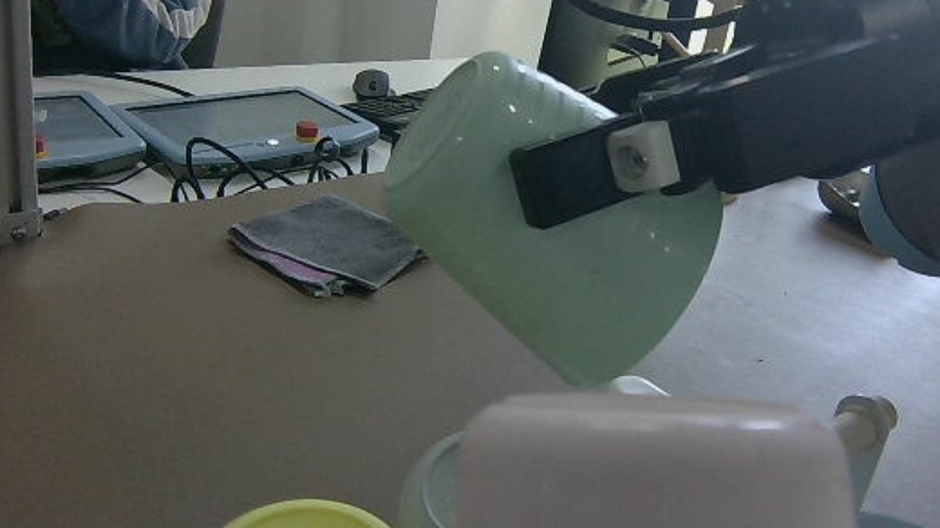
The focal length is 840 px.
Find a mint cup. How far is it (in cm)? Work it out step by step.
Location: (590, 290)
Edges: (417, 119), (679, 312)
Apparent span = √((679 - 417)² + (312 - 119)²) = 325 px
Real span ≈ 10.9 cm
Distance from the camera = focal length × real span / apparent span = 840 × 10.9 / 325 = 28.2 cm
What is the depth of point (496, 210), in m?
0.263
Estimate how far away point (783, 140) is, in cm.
24.7
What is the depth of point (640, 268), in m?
0.274
